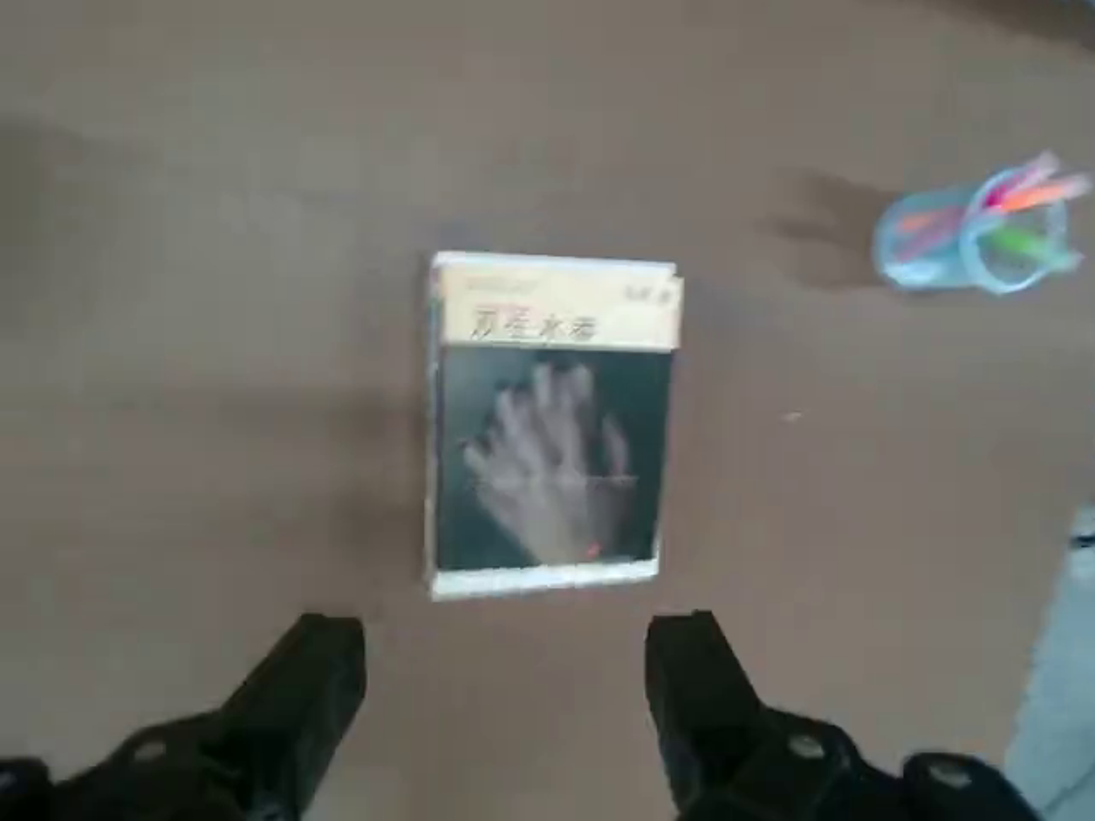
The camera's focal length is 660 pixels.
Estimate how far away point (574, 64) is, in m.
0.47
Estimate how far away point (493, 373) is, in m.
0.45
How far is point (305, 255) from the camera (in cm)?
44.4
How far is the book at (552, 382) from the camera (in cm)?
47.5
